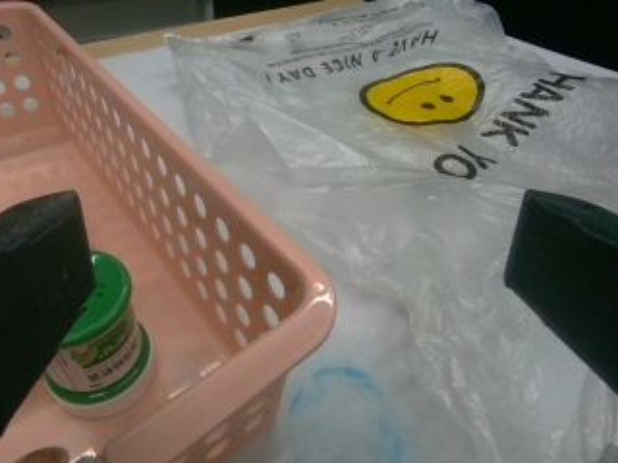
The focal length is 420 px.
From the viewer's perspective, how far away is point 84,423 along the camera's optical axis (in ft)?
0.506

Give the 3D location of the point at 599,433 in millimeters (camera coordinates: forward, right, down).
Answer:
(180, 119, 83)

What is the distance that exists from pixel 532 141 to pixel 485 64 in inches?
5.80

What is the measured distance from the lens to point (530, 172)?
0.313 m

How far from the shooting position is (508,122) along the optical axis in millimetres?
365

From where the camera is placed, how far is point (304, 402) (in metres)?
0.174

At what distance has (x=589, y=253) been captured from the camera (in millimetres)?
68

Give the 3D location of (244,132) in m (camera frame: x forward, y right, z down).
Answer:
(0.315, -0.049, -0.075)

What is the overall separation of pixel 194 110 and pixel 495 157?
236 millimetres

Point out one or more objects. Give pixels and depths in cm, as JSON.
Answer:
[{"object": "pink basket", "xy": [255, 280], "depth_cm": 13.7}, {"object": "green-lidded jar", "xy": [101, 348], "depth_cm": 13.1}]

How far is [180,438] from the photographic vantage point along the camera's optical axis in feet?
0.266

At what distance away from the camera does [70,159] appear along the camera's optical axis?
0.876 ft

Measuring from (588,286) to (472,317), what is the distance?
15.5 centimetres

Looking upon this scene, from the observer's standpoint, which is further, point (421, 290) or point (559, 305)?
point (421, 290)

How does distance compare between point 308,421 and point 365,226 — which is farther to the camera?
point 365,226

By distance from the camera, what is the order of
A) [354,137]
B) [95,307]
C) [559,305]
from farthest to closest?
[354,137] > [95,307] > [559,305]

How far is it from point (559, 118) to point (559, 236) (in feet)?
1.189

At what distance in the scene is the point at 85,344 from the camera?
125 mm
